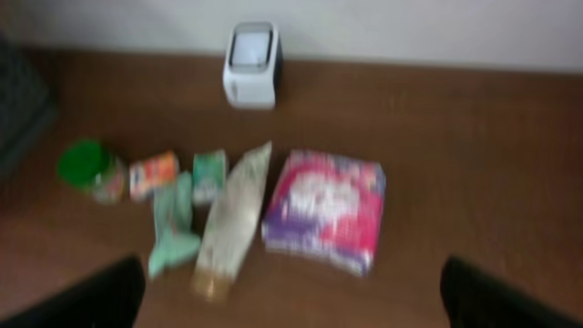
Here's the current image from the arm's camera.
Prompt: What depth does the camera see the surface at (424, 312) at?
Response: About 13.0 inches from the camera.

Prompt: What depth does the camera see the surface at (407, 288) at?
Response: About 13.5 inches from the camera.

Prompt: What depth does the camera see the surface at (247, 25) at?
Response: About 20.3 inches from the camera.

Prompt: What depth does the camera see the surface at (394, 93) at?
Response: About 19.8 inches from the camera.

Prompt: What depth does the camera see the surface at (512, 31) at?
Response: About 17.7 inches from the camera.

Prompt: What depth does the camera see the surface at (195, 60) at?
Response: About 25.1 inches from the camera.

